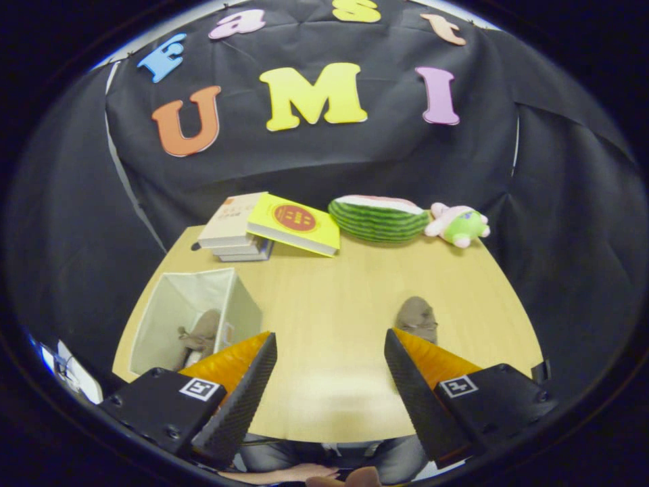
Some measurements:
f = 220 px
**Tell me the distance between the camera and the open pale fabric storage box @ x=172, y=304. Answer in m. Round it.**
0.37

**Is the gap between the camera and the point at x=332, y=333 smaller than 0.25 meters? Answer yes or no.**
No

**Tell me how far into the scene the watermelon-slice plush @ x=378, y=218 sits, measured from the camera. Answer in m. Round it.**
0.58

**The small pink-and-green plush toy @ x=458, y=224 and the open pale fabric storage box @ x=172, y=304: distance, in m? Round it.**
0.76

**The yellow book @ x=295, y=223 — depth, in m? Round it.**
0.62

**I want the one farther from the camera, the point at x=278, y=171 or the small pink-and-green plush toy @ x=458, y=224.**
point at x=278, y=171

**distance the watermelon-slice plush @ x=378, y=218 and the wooden table @ x=334, y=291
Answer in m. Round it.**
0.25

